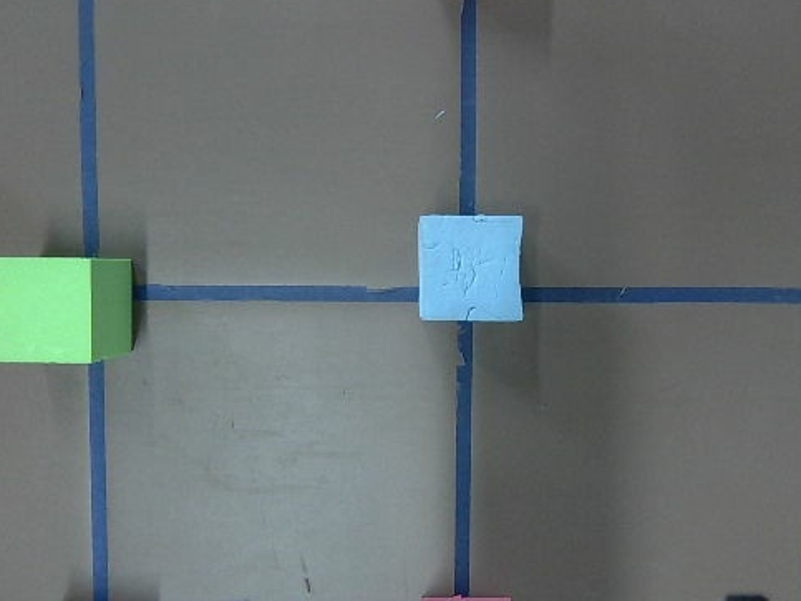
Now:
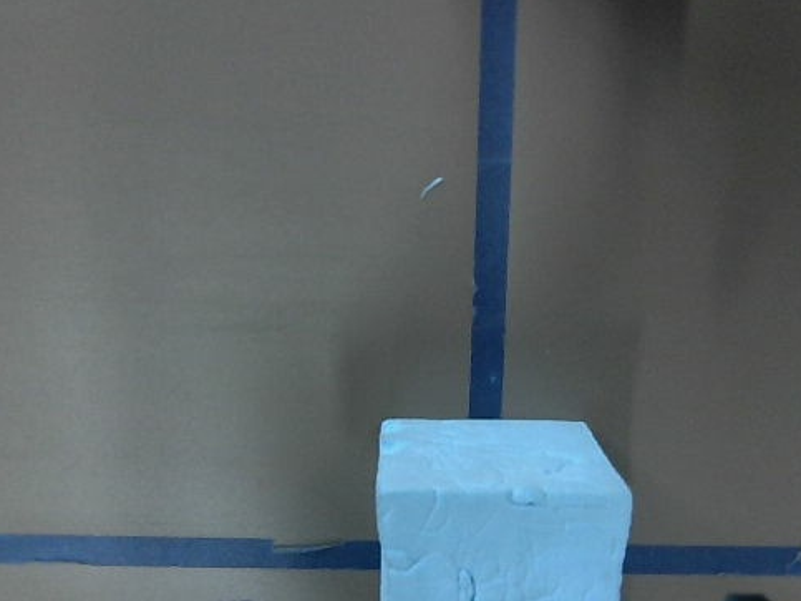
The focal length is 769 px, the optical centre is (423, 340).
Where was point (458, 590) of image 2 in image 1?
[453, 258]
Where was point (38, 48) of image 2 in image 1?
[266, 56]
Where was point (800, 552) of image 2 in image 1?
[622, 289]
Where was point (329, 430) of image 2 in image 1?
[393, 231]
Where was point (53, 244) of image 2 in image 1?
[268, 143]
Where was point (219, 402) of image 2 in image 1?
[342, 217]
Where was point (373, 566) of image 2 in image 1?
[414, 300]
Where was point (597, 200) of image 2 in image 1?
[515, 119]
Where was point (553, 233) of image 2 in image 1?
[496, 135]
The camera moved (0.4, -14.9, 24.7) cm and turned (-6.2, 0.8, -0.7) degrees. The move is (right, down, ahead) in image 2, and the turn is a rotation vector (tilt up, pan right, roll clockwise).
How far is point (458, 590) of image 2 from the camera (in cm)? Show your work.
Same point in image 1: (453, 258)
Lens distortion: small
Without the rotation = (453, 258) rotated by (6.2, -0.8, 0.7) degrees = (444, 173)
Disparity in y = 173 - 590 = -417 px
Pixels from centre = 173 - 340 = -167 px
Depth = (focal length · move down - pixels from centre · move ahead) / disparity = (769 · (-14.9) - (-167) · 24.7) / (-417) = (-11458.1 - (-4124.9)) / (-417) = -7333.2 / (-417) = 17.6 cm
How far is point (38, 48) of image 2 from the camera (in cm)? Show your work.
Same point in image 1: (266, 56)
Lens distortion: small
Without the rotation = (266, 56) rotated by (6.2, -0.8, 0.7) degrees = (251, -46)
Disparity in x = 251 - 38 = 213 px
Pixels from centre = 251 - 423 = -172 px
Depth = (focal length · move right - pixels from centre · move ahead) / disparity = (769 · 0.4 - (-172) · 24.7) / 213 = (307.6 - (-4248.4)) / 213 = 4556 / 213 = 21.4 cm
